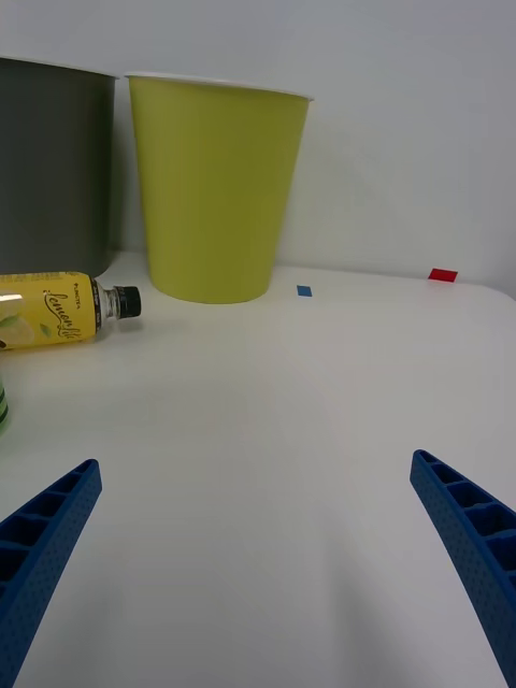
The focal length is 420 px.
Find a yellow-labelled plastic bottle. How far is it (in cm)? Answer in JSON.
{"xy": [37, 309], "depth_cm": 35.1}
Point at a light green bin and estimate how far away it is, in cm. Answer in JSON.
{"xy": [215, 183], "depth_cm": 43.3}
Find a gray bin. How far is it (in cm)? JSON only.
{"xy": [54, 140], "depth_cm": 42.4}
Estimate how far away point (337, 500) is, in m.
0.268
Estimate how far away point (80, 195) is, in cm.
47.4
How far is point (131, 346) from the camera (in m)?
0.405
